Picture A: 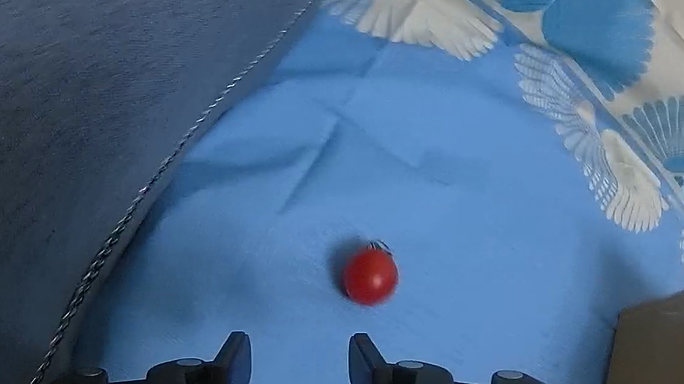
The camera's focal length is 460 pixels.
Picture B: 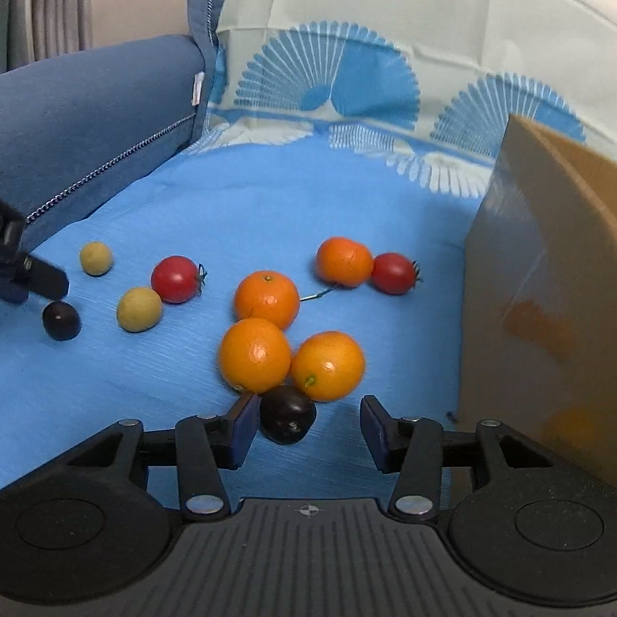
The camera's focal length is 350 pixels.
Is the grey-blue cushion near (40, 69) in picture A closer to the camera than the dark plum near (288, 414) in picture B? Yes
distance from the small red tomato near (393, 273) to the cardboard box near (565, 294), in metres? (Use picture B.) 0.145 m
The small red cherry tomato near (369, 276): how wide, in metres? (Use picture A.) 0.031 m
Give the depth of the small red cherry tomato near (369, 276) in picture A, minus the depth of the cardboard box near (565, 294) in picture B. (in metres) 0.141 m
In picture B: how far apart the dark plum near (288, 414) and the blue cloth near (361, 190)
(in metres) 0.271 m
